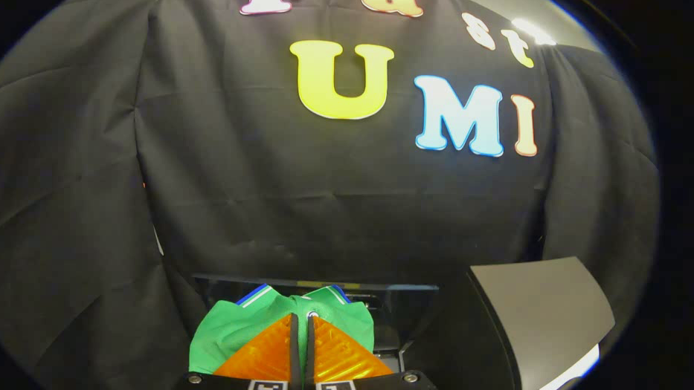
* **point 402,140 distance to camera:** 79 cm
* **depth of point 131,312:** 40 cm
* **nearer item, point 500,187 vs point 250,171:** point 250,171
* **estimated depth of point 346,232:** 84 cm
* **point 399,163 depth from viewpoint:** 81 cm
